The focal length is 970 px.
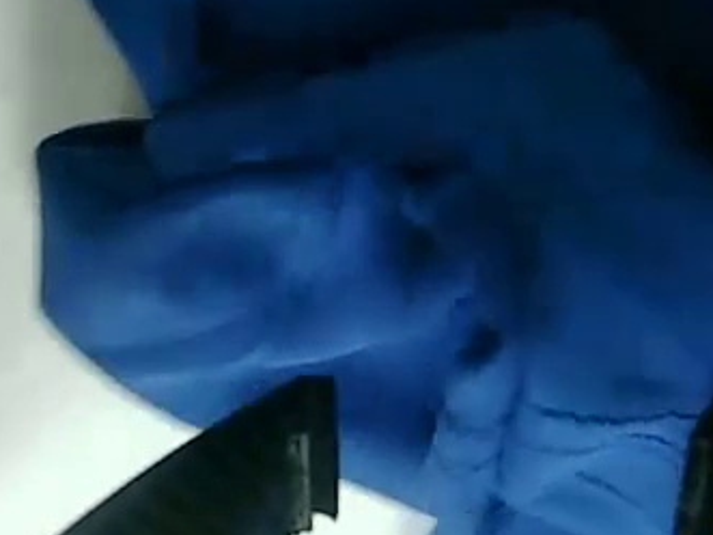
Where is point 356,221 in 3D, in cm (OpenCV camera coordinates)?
(0.0, -0.6, 12.4)

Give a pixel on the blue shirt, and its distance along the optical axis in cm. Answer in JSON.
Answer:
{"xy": [541, 251], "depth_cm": 12.3}

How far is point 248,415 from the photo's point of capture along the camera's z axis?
0.425 ft

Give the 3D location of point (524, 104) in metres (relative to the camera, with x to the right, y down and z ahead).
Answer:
(0.021, -0.021, 0.122)

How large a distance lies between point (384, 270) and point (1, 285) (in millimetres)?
84

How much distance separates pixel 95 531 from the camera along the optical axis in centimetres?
10.4

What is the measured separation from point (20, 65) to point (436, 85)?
7.3 cm

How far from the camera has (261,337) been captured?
13.3 centimetres

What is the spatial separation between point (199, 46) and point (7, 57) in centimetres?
4.1

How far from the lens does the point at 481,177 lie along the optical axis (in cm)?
12.3

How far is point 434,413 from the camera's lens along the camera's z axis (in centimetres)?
14.3

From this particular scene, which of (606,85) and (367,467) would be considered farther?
(367,467)

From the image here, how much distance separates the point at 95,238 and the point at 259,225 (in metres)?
0.022

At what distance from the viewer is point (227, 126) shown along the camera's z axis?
0.403 ft

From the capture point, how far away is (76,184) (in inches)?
5.08

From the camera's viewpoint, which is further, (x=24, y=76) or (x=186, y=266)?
(x=24, y=76)

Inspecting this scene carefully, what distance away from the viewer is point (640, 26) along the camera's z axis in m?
0.129
